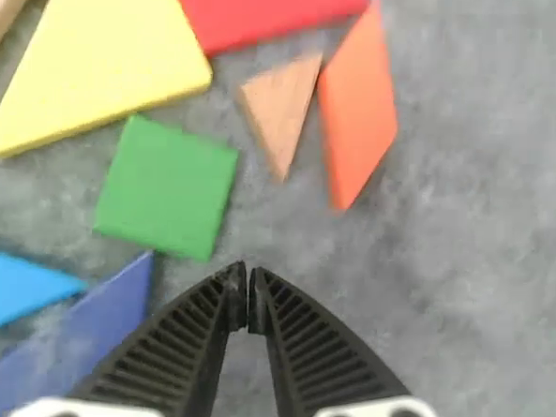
Any idea how far the green square at (x=167, y=187) is from the spot at pixel (x=457, y=44)? 13.3 centimeters
Any idea how far the tan triangle at (x=280, y=111) is from the spot at pixel (x=17, y=236)? 8.9 centimeters
Any idea how far the spot at pixel (x=41, y=278) is from the spot at pixel (x=111, y=69)? 6.2 centimeters
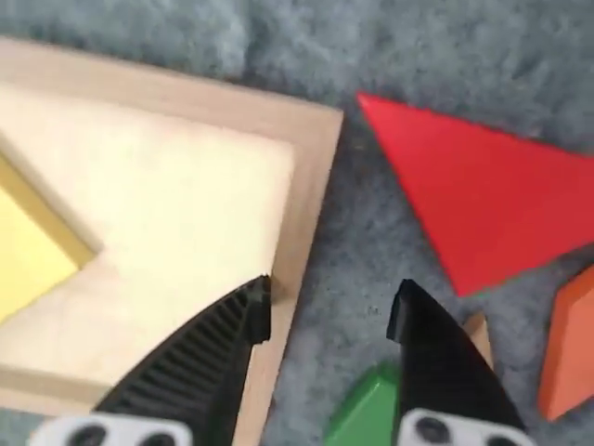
Any idea how far the red triangle at (x=484, y=205) is from the yellow triangle at (x=28, y=252)? 13.1 centimeters
Any idea how far the spot at pixel (x=120, y=96) is from the spot at pixel (x=252, y=52)? 3.5 centimeters
Any idea how far the spot at pixel (x=71, y=290) is from the spot at pixel (x=557, y=18)? 15.9 centimeters
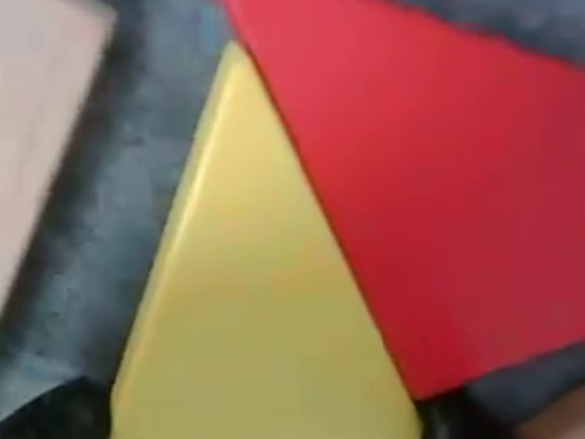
Any idea how far the spot at pixel (x=446, y=216) is from the spot at pixel (x=464, y=36)? 2.4 centimeters
Any idea how far the wooden tray at (x=11, y=206) is from the spot at pixel (x=580, y=96)? 7.6 centimeters
Any idea how far the spot at pixel (x=568, y=129) is from the spot at pixel (x=110, y=297)? 6.9 centimeters
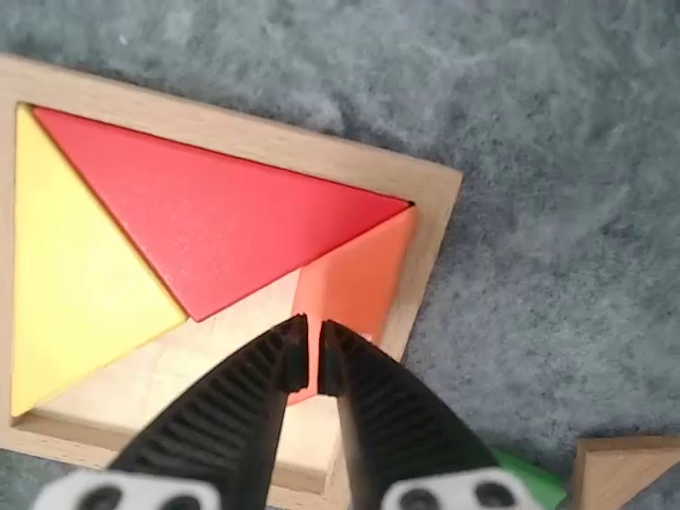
Any idea how far the yellow triangle at (x=74, y=267) is from the red triangle at (x=214, y=213)? 4.4 centimeters
Any idea how far the spot at pixel (x=149, y=458) is from the spot at pixel (x=65, y=129)? 8.7 centimeters
Any idea how far the spot at pixel (x=363, y=106) is from the spot at pixel (x=189, y=171)? 4.9 centimeters
